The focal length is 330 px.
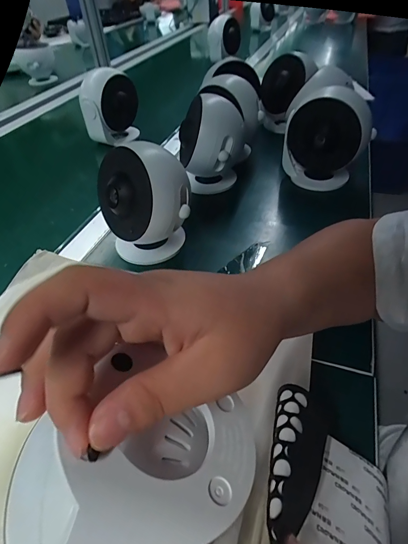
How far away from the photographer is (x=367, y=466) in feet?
0.77

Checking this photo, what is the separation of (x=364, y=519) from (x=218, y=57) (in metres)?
1.33

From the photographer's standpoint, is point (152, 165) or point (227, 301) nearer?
point (227, 301)

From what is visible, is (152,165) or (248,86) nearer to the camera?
(152,165)

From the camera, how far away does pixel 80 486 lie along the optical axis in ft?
0.39

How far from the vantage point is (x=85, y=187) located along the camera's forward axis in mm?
554

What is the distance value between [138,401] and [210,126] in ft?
1.39

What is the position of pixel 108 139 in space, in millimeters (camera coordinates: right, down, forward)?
(-197, -272, 677)

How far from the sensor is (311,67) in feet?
2.07

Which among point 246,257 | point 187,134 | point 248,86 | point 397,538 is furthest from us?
point 248,86

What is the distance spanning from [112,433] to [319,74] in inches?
27.56

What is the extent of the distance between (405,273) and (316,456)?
139 mm

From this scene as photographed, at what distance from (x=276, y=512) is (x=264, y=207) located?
0.41 m

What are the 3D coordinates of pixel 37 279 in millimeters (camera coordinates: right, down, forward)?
(-202, 10, 401)

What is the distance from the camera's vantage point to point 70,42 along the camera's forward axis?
1.59m

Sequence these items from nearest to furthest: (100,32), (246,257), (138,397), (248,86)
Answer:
(138,397), (246,257), (248,86), (100,32)

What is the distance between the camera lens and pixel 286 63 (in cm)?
65.3

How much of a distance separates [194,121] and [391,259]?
34.3cm

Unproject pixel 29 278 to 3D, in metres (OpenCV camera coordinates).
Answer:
(-0.211, 0.008, 0.399)

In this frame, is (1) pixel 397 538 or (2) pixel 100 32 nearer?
(1) pixel 397 538

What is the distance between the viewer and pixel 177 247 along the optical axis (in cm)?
43.3

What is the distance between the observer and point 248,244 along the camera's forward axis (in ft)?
1.43

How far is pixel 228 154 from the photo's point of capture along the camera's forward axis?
0.48 m
